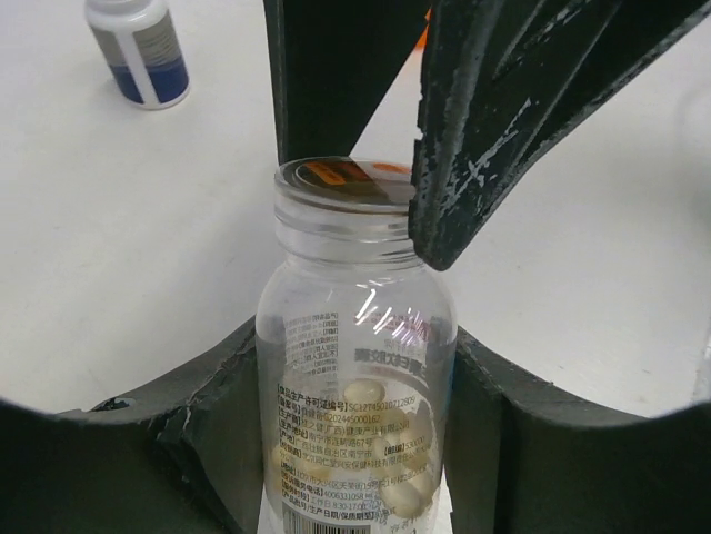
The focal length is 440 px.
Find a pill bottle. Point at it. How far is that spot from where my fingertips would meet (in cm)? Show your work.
Where the fingertips would meet: pixel (356, 324), depth: about 14.9 cm
Pill bottle: pixel (357, 325), depth: about 9.3 cm
Forward = object depth - fingertip depth = 9.3 - 14.9 = -5.6 cm
Right of the fingertips: about 0.0 cm
Down from the fingertips: about -0.7 cm
Straight-line distance = sqrt(forward^2 + right^2 + down^2) = sqrt((-5.6)^2 + 0.0^2 + (-0.7)^2) = 5.6 cm
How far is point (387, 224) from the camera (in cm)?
8.7
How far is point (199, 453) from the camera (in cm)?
7.5
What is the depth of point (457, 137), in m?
0.071
